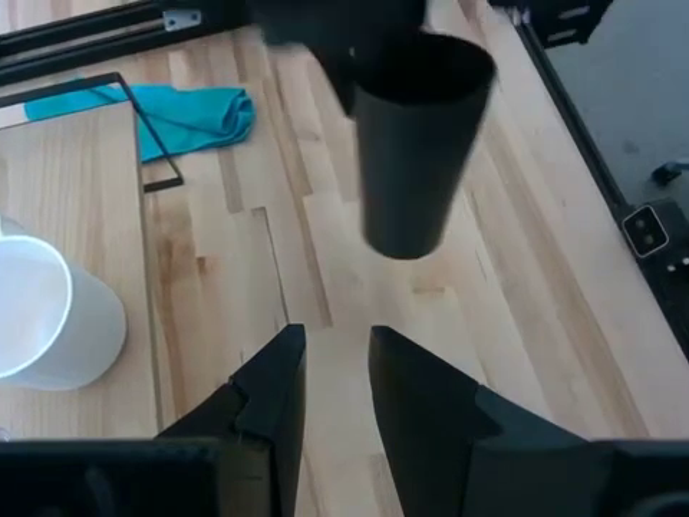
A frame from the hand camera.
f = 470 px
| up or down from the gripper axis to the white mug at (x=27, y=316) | down |
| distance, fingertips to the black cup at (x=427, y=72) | 21.1 centimetres |
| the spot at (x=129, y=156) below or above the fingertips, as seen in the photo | above |
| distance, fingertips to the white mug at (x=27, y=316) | 27.8 centimetres |
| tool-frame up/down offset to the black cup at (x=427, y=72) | up by 6.8 centimetres |
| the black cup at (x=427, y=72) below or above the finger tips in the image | above |
